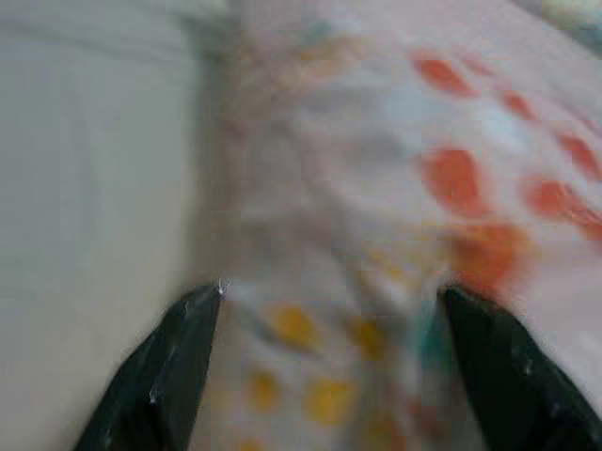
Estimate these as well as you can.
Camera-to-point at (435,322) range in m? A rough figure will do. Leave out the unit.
0.11
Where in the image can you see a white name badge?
No white name badge in view
